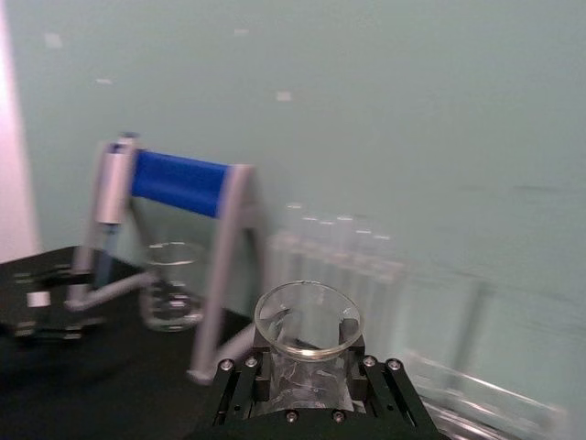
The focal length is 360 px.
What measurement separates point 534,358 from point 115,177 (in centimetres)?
57.6

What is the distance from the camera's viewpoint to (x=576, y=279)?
0.35 m

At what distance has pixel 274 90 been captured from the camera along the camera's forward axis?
49.4 cm

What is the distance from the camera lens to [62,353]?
487mm

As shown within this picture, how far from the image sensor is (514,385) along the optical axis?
402 mm

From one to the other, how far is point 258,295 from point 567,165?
0.44 m

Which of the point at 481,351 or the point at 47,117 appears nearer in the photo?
the point at 481,351

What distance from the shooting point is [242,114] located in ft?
1.75

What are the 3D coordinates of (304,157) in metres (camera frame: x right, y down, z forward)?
(0.019, -0.086, 0.491)

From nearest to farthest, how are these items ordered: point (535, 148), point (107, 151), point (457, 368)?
point (535, 148)
point (457, 368)
point (107, 151)

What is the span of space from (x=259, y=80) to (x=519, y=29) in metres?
0.31

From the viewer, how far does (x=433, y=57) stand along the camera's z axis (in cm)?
37.8

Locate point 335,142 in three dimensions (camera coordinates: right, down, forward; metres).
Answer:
(0.057, -0.099, 0.461)

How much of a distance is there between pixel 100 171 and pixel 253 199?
261mm

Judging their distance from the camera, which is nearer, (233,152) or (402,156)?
(402,156)

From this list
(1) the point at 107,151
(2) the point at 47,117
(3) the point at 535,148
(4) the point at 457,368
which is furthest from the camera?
(2) the point at 47,117

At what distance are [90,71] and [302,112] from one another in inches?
19.54

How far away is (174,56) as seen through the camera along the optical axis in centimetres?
57.9

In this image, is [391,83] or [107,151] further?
[107,151]

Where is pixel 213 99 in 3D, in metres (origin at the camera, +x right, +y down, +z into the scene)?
(-0.119, -0.186, 0.555)

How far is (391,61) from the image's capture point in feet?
1.32

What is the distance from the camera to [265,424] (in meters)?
0.10

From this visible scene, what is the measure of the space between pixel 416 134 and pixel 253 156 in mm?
238
